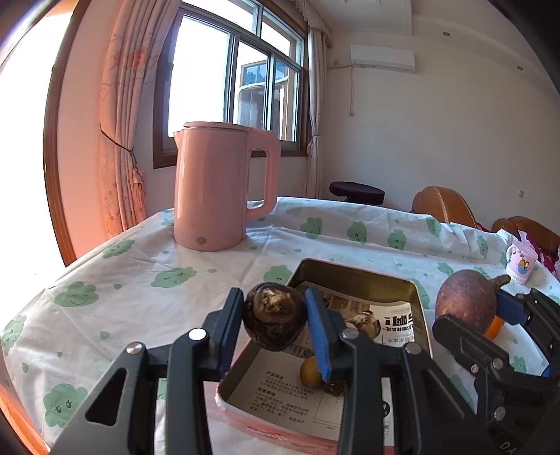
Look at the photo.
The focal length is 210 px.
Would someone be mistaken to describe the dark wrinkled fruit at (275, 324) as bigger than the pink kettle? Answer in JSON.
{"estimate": "yes"}
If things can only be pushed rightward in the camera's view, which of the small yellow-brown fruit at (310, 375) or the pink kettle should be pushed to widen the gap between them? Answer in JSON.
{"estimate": "the small yellow-brown fruit"}
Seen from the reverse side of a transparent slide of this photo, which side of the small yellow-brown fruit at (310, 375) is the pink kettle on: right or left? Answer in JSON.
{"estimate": "right"}
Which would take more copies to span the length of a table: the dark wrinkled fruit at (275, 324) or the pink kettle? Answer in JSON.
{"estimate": "the dark wrinkled fruit"}
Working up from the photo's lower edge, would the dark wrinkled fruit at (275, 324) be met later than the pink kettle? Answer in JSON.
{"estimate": "no"}
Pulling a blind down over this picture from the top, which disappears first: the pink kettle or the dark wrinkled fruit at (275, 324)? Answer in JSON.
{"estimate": "the pink kettle"}
